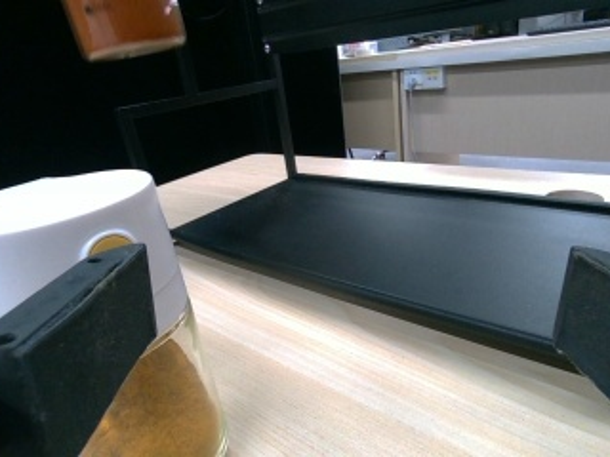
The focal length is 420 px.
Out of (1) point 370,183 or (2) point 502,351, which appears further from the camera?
(1) point 370,183

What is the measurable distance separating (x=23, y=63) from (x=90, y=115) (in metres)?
0.219

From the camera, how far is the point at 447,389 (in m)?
0.204

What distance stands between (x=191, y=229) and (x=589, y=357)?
1.350ft

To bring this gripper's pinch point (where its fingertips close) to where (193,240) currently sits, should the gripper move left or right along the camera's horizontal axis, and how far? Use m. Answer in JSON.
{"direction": "left", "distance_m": 0.124}

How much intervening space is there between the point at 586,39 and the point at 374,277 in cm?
147.4

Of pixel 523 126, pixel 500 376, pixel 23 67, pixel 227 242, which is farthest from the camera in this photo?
pixel 523 126

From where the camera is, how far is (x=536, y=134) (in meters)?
1.519

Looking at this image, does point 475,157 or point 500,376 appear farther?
point 475,157

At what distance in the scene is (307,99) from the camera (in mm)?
1461

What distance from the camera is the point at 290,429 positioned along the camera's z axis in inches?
7.79

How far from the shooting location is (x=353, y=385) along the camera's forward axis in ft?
0.712

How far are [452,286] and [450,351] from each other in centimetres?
6.4

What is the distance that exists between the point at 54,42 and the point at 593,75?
1709mm

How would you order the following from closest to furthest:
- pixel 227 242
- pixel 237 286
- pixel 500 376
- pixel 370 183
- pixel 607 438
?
pixel 607 438
pixel 500 376
pixel 237 286
pixel 227 242
pixel 370 183

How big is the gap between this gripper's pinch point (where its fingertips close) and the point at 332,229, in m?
0.283

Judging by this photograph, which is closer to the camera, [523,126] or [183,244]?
[183,244]

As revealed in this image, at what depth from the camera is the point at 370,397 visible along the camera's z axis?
8.19 inches

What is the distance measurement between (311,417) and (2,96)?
4.526 ft

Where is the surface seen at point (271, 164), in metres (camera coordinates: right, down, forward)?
(-0.057, -0.110, 0.717)

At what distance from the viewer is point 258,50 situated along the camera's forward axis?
5.244 ft

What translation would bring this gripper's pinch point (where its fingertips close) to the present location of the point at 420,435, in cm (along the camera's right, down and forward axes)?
(4.0, 8.6, 7.1)

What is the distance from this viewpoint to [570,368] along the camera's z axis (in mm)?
206

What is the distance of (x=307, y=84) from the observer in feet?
4.735

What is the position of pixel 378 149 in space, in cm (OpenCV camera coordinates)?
(34.8, -37.4, 195.8)

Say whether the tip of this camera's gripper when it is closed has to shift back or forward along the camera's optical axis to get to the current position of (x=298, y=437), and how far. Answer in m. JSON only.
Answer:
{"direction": "forward", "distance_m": 0.081}

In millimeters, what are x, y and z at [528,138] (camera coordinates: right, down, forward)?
(847, -343, 1543)
